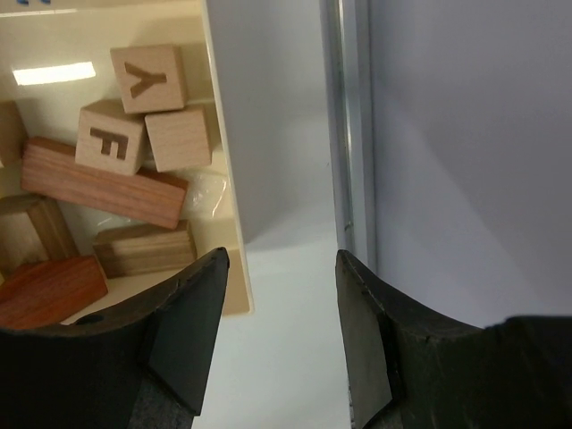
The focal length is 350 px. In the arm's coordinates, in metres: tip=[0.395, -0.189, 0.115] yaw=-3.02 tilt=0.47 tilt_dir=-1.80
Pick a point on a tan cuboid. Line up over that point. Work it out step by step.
Tan cuboid: pixel (143, 248)
Spot straight below the gripper: (261, 177)
Error right in the picture ≈ -0.080 m
Error up in the picture ≈ -0.036 m
Picture right, in the arm's axes = (cos(yaw), sin(yaw)) = (cos(-3.02), sin(-3.02)) = (-0.993, -0.121)
Picture up, in the arm's axes = (-sin(yaw), cos(yaw)) = (0.121, -0.993)
Move = error right × picture right + error up × picture up = -0.080 × (-0.993, -0.121) + (-0.036) × (0.121, -0.993) = (0.075, 0.045) m
New position = tip + move = (0.395, -0.189) + (0.075, 0.045) = (0.470, -0.144) m
Length of the move = √(0.075² + 0.045²) = 0.087 m
Lined up before moving (within 0.02 m)? 0.087 ≥ 0.02, so no
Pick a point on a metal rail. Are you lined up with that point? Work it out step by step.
Metal rail: pixel (349, 116)
Spot straight below the gripper: (261, 177)
Error right in the picture ≈ 0.061 m
Error up in the picture ≈ 0.038 m
Picture right, in the arm's axes = (cos(yaw), sin(yaw)) = (cos(-3.02), sin(-3.02)) = (-0.993, -0.121)
Picture up, in the arm's axes = (-sin(yaw), cos(yaw)) = (0.121, -0.993)
Move = error right × picture right + error up × picture up = 0.061 × (-0.993, -0.121) + 0.038 × (0.121, -0.993) = (-0.056, -0.045) m
New position = tip + move = (0.395, -0.189) + (-0.056, -0.045) = (0.339, -0.234) m
Length of the move = √((-0.056)² + (-0.045)²) = 0.072 m
Lined up (within 0.02 m)? 0.072 ≥ 0.02, so no
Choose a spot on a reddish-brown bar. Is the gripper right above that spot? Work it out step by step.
Reddish-brown bar: pixel (103, 183)
Spot straight below the gripper: (261, 177)
Error right in the picture ≈ -0.093 m
Error up in the picture ≈ 0.010 m
Picture right, in the arm's axes = (cos(yaw), sin(yaw)) = (cos(-3.02), sin(-3.02)) = (-0.993, -0.121)
Picture up, in the arm's axes = (-sin(yaw), cos(yaw)) = (0.121, -0.993)
Move = error right × picture right + error up × picture up = -0.093 × (-0.993, -0.121) + 0.010 × (0.121, -0.993) = (0.094, 0.001) m
New position = tip + move = (0.395, -0.189) + (0.094, 0.001) = (0.489, -0.188) m
Length of the move = √(0.094² + 0.001²) = 0.094 m
Lined up (within 0.02 m)? 0.094 ≥ 0.02, so no
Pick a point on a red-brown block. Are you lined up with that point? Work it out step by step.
Red-brown block: pixel (49, 290)
Spot straight below the gripper: (261, 177)
Error right in the picture ≈ -0.122 m
Error up in the picture ≈ -0.037 m
Picture right, in the arm's axes = (cos(yaw), sin(yaw)) = (cos(-3.02), sin(-3.02)) = (-0.993, -0.121)
Picture up, in the arm's axes = (-sin(yaw), cos(yaw)) = (0.121, -0.993)
Move = error right × picture right + error up × picture up = -0.122 × (-0.993, -0.121) + (-0.037) × (0.121, -0.993) = (0.117, 0.052) m
New position = tip + move = (0.395, -0.189) + (0.117, 0.052) = (0.512, -0.137) m
Length of the move = √(0.117² + 0.052²) = 0.128 m
Lined up (within 0.02 m)? 0.128 ≥ 0.02, so no
